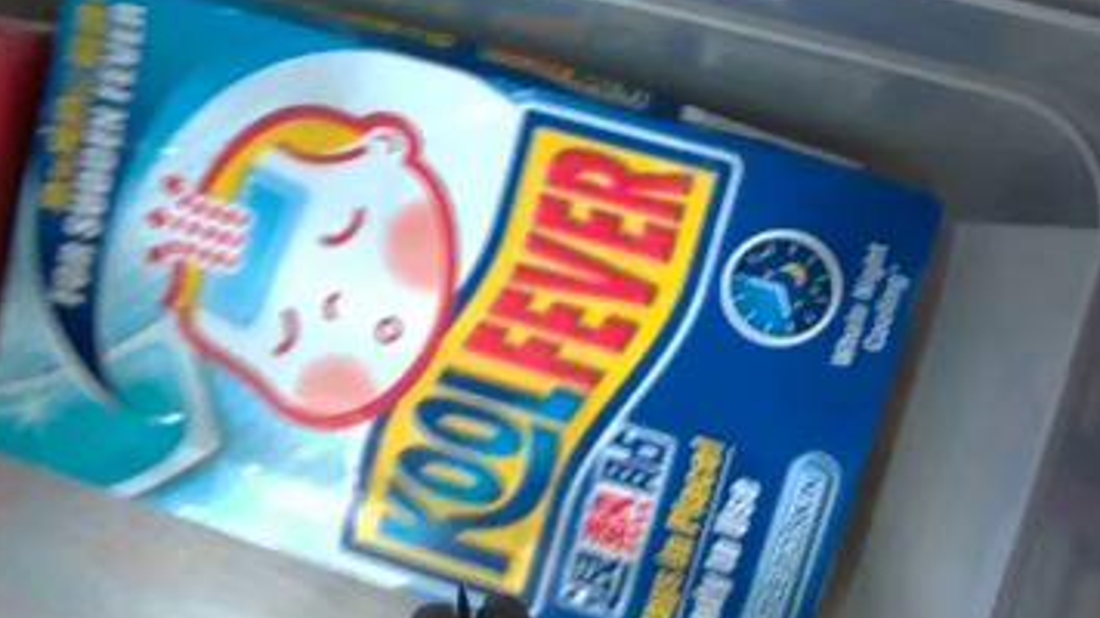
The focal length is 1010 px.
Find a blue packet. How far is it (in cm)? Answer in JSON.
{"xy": [458, 325], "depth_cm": 19.0}
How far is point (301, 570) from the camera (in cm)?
23.3
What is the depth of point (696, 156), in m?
0.181
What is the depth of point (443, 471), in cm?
19.2
